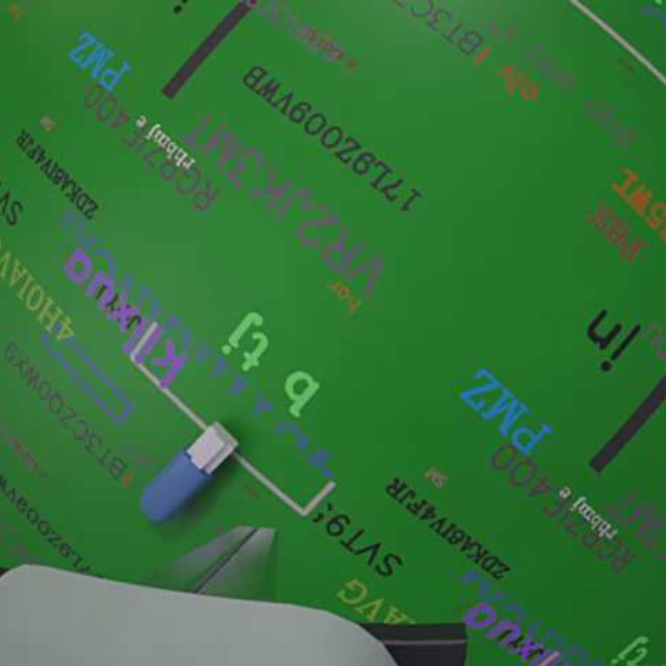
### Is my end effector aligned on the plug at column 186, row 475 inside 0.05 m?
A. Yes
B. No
A

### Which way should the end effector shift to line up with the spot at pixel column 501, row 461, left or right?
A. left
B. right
B

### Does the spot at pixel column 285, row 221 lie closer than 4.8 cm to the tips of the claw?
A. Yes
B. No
B

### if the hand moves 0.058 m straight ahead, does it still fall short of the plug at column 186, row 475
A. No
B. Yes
A

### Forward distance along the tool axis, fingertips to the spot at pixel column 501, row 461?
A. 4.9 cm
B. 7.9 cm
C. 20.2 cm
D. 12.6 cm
A

